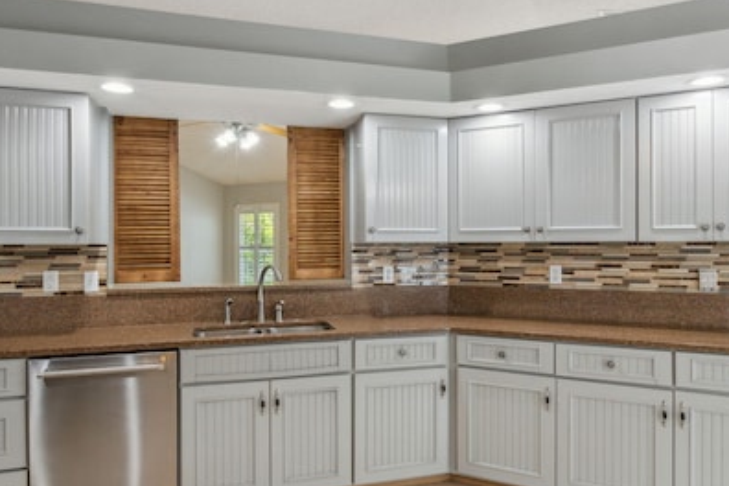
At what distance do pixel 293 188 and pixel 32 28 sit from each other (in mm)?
1630

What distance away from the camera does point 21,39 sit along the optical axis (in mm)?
2691

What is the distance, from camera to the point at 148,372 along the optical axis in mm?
2877

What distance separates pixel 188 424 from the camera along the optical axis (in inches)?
116

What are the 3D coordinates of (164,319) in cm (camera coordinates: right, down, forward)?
(-114, 44, 358)

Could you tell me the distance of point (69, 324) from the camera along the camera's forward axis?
133 inches

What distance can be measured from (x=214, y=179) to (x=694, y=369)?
283 cm

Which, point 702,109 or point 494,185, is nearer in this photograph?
point 702,109

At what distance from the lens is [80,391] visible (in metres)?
2.79

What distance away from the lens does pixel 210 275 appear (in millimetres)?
3721

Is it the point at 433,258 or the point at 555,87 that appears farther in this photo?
the point at 433,258

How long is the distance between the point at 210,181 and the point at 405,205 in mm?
1208

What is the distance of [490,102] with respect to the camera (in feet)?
10.8

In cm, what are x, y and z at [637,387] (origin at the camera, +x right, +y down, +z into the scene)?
(128, 68, 277)

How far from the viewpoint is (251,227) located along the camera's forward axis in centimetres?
379

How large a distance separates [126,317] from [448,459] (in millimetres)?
1963

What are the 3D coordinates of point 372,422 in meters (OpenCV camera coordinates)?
(0.05, 0.94, 3.19)

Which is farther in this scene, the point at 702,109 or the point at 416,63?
the point at 416,63

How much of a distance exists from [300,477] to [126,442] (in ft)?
2.78

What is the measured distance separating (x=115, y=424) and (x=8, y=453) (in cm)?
43

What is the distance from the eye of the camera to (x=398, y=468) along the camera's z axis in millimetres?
3229
